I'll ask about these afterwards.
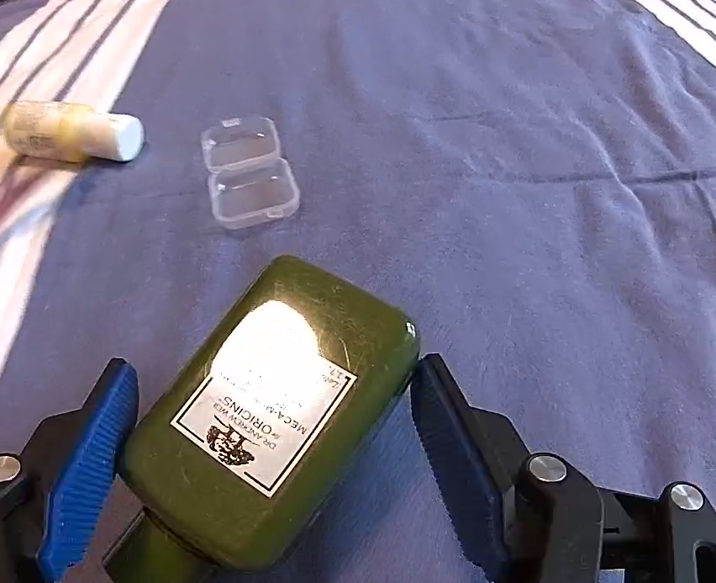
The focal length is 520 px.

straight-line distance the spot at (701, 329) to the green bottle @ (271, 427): 161 mm
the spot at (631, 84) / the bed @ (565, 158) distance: 117 mm
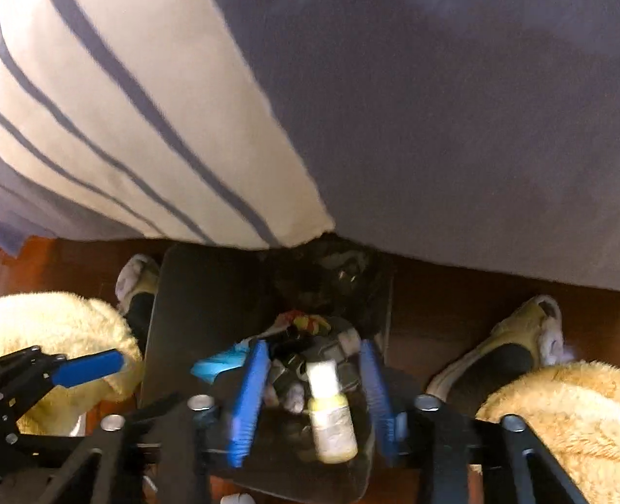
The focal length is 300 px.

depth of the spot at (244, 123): 97 mm
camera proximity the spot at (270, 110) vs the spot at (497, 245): The spot at (270, 110)
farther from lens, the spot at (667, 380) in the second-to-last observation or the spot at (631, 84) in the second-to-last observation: The spot at (631, 84) in the second-to-last observation
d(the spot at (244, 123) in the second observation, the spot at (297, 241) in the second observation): 120 mm
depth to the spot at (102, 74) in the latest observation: 72 mm
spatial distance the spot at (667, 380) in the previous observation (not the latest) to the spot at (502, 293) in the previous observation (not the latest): 68 mm
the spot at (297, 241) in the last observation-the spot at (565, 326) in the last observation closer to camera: The spot at (297, 241) in the last observation
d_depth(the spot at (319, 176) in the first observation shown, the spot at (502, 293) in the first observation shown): 42 mm
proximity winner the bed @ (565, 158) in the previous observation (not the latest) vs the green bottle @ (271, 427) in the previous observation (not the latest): The green bottle
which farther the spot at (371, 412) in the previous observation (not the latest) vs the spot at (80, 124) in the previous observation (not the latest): The spot at (80, 124) in the previous observation (not the latest)
